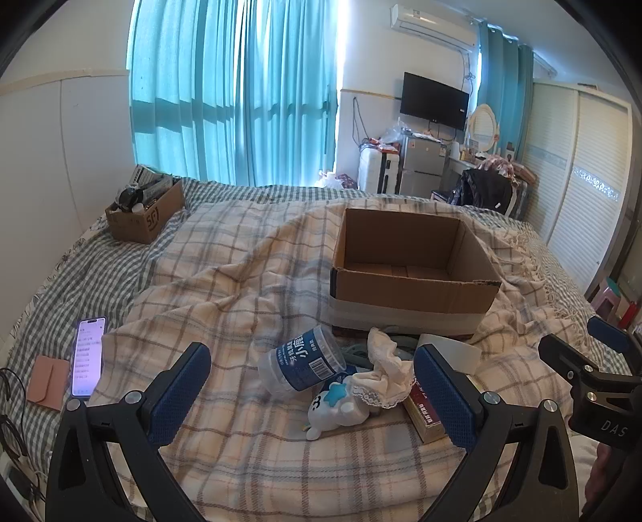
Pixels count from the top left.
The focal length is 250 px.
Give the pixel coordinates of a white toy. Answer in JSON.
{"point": [335, 410]}
